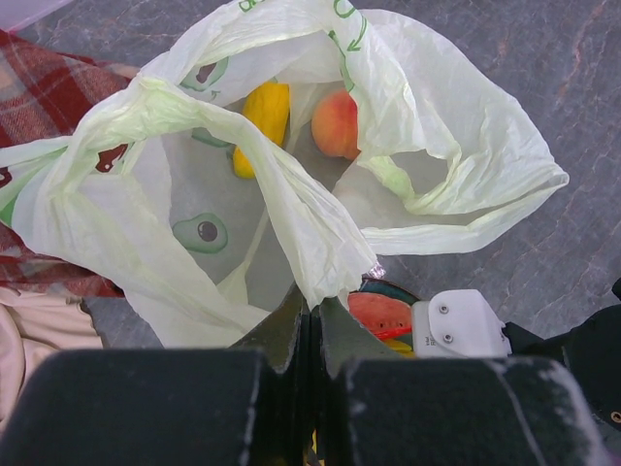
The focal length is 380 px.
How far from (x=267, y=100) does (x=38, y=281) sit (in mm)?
290

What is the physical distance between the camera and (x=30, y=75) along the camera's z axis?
0.374 metres

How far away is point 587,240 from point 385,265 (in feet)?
0.916

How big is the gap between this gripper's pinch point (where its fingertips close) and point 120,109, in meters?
0.094

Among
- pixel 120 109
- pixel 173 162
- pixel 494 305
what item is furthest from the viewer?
pixel 494 305

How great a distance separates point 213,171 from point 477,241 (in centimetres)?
29.7

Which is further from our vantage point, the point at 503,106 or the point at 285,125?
the point at 285,125

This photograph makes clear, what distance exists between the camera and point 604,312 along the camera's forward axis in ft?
0.548

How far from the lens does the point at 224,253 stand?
42.5 cm

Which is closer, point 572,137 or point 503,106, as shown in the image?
point 503,106

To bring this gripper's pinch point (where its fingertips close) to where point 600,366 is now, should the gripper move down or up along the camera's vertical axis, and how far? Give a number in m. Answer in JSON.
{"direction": "down", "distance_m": 0.040}

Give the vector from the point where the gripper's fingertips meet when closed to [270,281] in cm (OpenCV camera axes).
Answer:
(-5.0, 3.4, 28.0)

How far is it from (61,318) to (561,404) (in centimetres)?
45.8

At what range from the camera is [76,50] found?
1.383 feet

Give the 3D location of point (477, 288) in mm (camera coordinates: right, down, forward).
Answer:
(198, 67, 465)

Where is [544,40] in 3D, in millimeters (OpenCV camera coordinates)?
(312, -265, 513)

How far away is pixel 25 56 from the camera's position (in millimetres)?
370

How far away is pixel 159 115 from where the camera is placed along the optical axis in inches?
5.38

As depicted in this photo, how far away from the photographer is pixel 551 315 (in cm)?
47.6

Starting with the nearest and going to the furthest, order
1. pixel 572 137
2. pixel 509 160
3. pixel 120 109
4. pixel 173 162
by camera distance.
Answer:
pixel 120 109, pixel 509 160, pixel 173 162, pixel 572 137

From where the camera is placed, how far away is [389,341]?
1.262 ft

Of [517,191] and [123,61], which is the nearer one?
[517,191]

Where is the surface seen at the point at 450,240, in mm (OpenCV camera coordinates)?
(88, 4, 247)

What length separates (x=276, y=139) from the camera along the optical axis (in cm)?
41.2

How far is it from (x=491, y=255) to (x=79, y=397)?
0.501 meters

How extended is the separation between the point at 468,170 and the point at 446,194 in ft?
0.070

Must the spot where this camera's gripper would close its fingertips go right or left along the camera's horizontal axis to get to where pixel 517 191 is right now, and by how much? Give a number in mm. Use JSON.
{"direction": "right", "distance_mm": 135}
